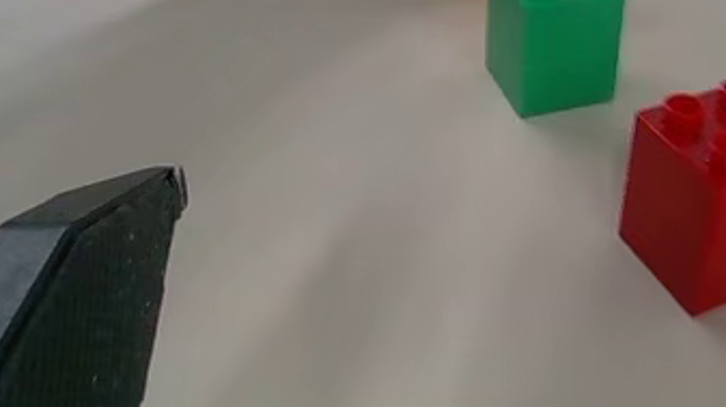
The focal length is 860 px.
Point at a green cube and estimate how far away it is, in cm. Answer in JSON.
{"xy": [559, 5], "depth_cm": 23.5}
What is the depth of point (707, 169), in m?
0.175
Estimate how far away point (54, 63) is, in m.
0.286
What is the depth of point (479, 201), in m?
0.222
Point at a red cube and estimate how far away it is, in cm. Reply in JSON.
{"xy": [696, 220], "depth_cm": 17.9}
